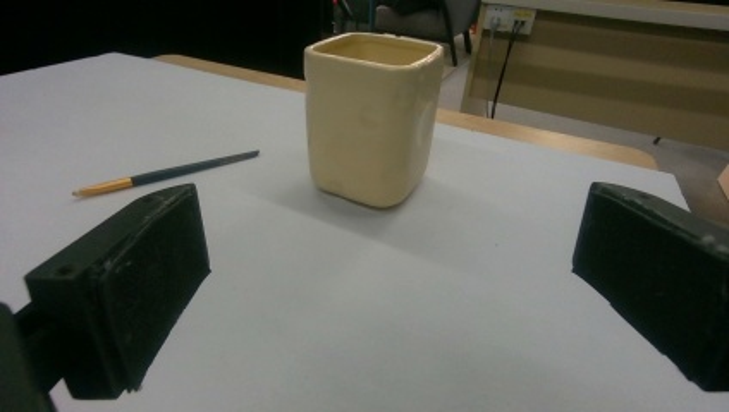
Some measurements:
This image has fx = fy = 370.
The physical width of the cream square cup comes out to 97 mm.
The camera depth at the cream square cup is 244 mm.
